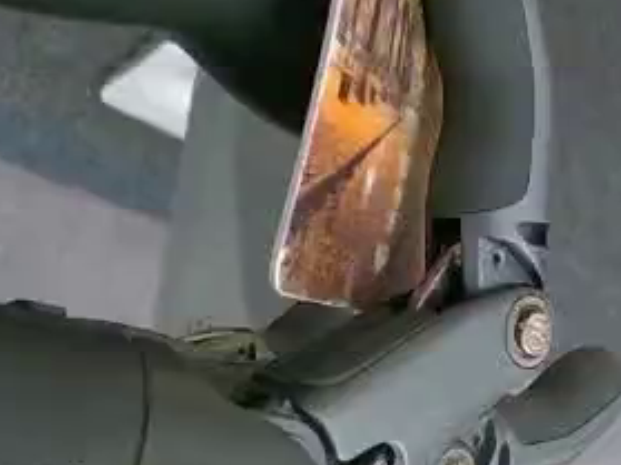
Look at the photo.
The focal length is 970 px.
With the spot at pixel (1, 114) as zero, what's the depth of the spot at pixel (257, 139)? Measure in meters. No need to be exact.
-0.2 m
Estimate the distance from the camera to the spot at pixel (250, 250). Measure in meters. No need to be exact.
1.1 m
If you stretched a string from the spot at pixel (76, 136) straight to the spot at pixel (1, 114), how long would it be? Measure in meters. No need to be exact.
0.1 m
